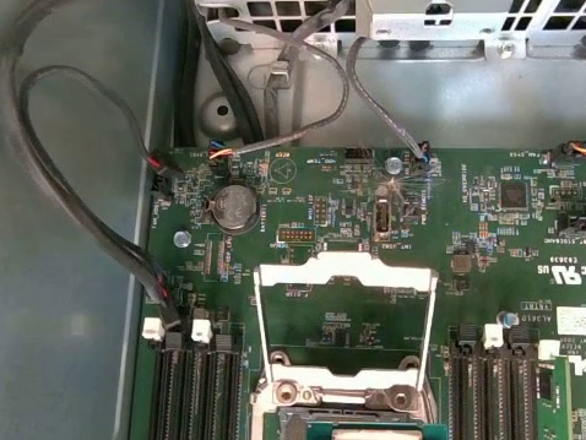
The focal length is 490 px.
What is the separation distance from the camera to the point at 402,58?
0.247m

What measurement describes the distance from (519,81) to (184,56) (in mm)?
170

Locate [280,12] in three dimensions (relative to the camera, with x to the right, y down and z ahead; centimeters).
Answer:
(-0.6, -9.7, 23.2)

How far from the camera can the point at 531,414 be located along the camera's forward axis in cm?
18.3

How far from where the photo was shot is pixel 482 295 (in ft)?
0.660

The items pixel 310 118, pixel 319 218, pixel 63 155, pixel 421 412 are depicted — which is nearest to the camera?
pixel 63 155

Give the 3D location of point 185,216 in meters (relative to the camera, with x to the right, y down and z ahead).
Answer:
(-0.049, -0.002, 0.226)

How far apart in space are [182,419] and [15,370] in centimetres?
7.9

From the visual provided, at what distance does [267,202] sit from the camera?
0.731 ft

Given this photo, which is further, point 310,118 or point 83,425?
point 310,118

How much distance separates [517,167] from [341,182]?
78 millimetres

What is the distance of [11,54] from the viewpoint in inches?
5.29

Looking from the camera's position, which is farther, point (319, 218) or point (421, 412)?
point (319, 218)

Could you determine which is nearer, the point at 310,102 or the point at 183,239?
the point at 183,239

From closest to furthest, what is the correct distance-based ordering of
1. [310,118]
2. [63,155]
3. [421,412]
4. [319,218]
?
[63,155] < [421,412] < [319,218] < [310,118]

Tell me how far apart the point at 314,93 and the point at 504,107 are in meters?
0.093

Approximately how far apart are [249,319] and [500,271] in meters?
0.110

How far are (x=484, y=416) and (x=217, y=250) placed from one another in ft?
0.433

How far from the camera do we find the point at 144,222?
22.3 cm

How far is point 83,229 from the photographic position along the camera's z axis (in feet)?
0.484

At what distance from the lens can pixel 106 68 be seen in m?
0.193

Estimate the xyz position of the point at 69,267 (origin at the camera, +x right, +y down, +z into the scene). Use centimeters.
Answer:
(-7.7, 1.7, 17.0)

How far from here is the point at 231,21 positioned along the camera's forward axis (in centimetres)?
22.1
